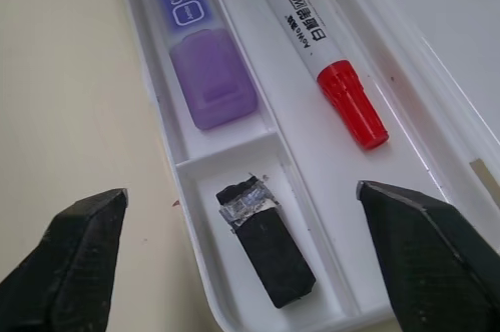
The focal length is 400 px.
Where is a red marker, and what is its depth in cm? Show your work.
Position in the image: (337, 77)
Opposite edges: (291, 41), (321, 21)
Size in pixels = sqrt((321 - 291)**2 + (41 - 21)**2) = 36 px
Real size ~ 1.4 cm
Depth = focal length * real size / size in pixels = 400 * 1.4 / 36 = 15.6 cm
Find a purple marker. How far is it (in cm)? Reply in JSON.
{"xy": [216, 86], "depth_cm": 15.1}
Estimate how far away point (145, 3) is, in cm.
17.8
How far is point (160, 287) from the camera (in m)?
0.139
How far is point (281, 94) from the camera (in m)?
0.156
